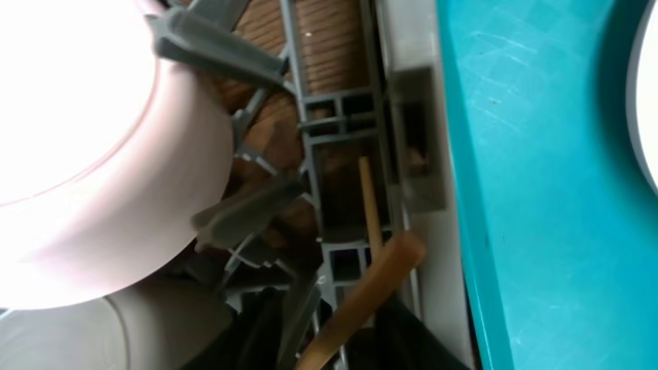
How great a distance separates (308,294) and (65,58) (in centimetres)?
12.6

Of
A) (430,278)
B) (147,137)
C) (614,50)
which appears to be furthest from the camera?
(614,50)

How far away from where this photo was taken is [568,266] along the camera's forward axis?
0.160m

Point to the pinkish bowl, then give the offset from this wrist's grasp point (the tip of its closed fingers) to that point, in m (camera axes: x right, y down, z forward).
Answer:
(93, 144), offset (-0.064, -0.045, -0.005)

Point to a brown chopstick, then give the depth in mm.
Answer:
[371,211], 158 mm

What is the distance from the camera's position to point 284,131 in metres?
0.168

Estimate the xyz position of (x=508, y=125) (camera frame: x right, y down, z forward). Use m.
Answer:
(0.083, -0.028, 0.155)

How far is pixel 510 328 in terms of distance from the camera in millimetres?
171

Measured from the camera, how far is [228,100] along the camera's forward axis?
169 millimetres

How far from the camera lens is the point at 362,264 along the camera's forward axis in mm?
163

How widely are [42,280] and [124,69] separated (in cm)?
6.7

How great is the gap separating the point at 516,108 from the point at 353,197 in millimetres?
86

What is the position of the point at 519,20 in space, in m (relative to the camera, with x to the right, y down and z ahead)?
(0.084, -0.073, 0.146)

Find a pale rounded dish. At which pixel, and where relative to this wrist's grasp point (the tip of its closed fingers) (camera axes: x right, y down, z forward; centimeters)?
[93, 334], offset (-8.1, 1.8, 1.9)

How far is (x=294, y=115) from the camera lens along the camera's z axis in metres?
0.166

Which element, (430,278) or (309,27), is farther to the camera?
(309,27)

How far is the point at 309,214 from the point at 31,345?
0.387 ft

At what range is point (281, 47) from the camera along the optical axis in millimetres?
161

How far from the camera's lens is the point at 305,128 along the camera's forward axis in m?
0.160
